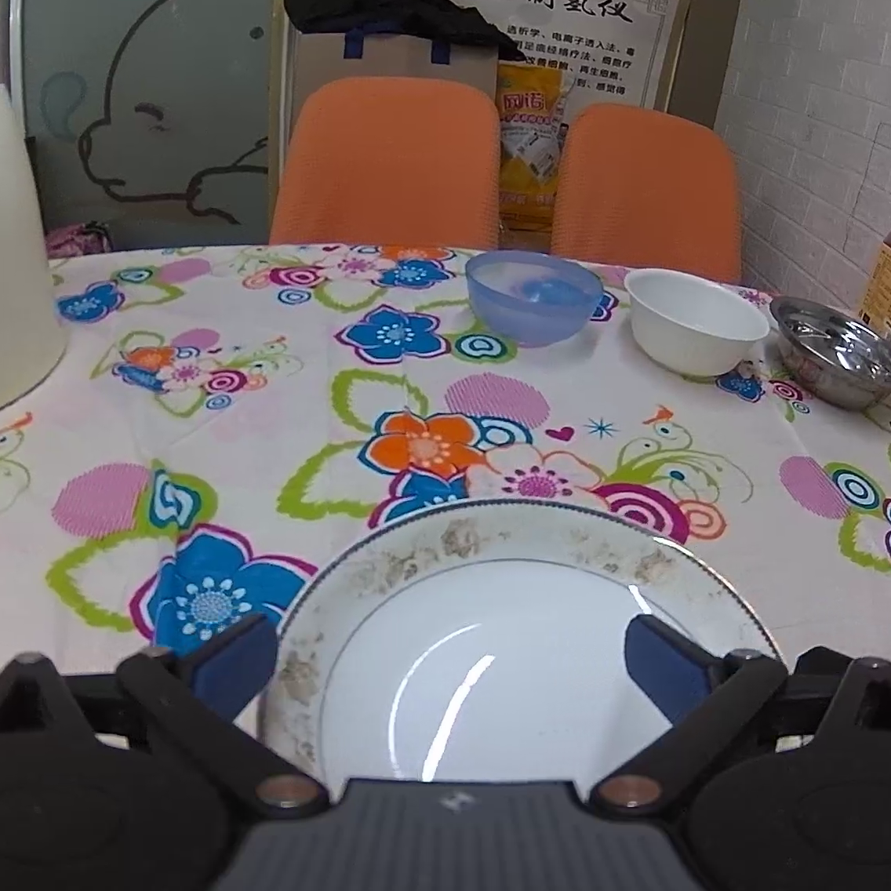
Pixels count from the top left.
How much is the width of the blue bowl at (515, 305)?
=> 0.089 m.
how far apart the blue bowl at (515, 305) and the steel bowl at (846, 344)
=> 0.318 m.
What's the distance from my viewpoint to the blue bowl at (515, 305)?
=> 0.368 m.
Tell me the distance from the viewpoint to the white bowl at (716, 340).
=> 0.356 m.
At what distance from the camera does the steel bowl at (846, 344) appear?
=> 0.435 m.
